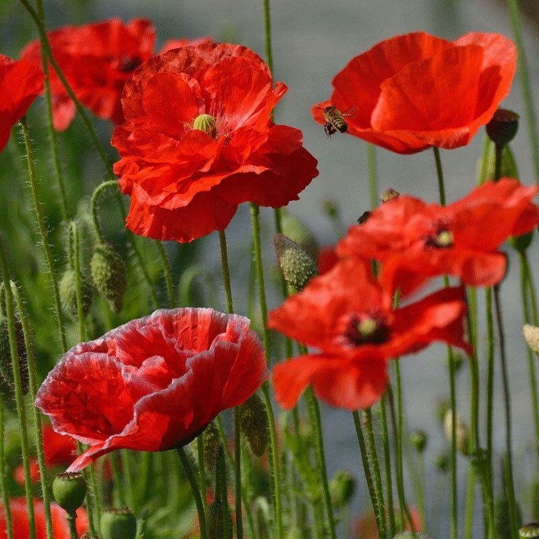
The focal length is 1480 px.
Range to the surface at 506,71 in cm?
~44.9 centimetres
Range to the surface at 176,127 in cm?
~48.0 centimetres
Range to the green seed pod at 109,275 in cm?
~53.1 centimetres
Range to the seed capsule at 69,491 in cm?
~42.8 centimetres
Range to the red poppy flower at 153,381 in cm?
~43.4 centimetres
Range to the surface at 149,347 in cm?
~44.2 centimetres
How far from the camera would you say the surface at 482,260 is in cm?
~36.6 centimetres
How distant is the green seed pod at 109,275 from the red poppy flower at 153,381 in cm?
~10.5 centimetres
